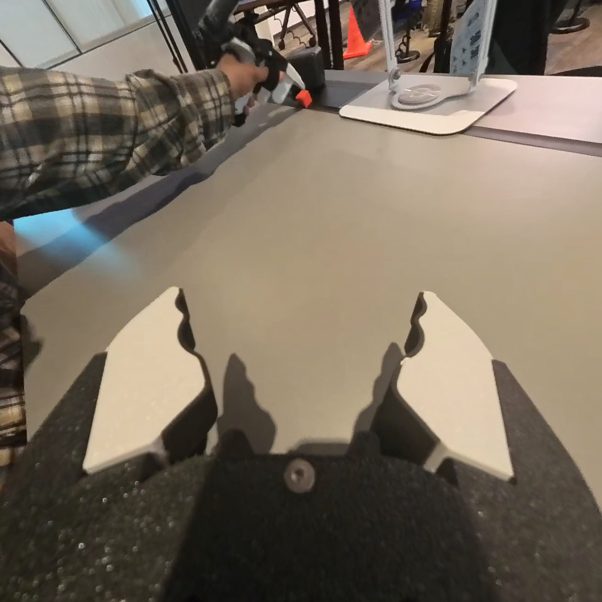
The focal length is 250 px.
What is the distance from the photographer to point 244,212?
1.145 feet

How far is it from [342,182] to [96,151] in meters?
0.314

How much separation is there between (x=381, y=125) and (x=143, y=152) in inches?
13.96

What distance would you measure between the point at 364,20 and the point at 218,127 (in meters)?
2.796

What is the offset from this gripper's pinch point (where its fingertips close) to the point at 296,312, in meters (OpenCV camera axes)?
(-0.004, 0.020, 0.092)

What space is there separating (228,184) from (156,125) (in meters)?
0.113

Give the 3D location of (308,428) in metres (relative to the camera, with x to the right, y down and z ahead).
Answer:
(0.005, 0.089, 0.177)

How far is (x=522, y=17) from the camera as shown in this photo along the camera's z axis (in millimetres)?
528

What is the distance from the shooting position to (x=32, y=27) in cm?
308.2

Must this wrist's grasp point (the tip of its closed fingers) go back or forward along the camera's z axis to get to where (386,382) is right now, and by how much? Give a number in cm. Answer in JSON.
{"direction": "forward", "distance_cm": 3.8}

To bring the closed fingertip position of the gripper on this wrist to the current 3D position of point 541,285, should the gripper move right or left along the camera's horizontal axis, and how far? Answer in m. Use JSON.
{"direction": "right", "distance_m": 0.186}

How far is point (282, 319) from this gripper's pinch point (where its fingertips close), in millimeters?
96

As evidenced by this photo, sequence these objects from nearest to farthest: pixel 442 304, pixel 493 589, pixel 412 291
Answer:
pixel 493 589, pixel 442 304, pixel 412 291

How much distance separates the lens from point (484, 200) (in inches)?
10.17

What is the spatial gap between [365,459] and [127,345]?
0.079m

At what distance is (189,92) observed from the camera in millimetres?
360

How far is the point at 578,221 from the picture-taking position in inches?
8.63

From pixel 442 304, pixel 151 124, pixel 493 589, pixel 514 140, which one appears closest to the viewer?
pixel 493 589

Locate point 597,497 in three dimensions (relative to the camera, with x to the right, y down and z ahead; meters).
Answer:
(0.149, 0.099, 0.127)

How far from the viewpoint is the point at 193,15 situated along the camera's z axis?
1.615 meters

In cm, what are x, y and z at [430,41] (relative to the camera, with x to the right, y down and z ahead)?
(139.2, -279.6, 271.9)

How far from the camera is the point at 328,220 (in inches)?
11.72

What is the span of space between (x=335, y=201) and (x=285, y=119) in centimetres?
31.0

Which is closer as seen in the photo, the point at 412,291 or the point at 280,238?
the point at 412,291

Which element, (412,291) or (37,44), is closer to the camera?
(412,291)

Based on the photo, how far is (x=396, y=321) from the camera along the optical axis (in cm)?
20.7

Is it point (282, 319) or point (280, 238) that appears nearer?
point (282, 319)
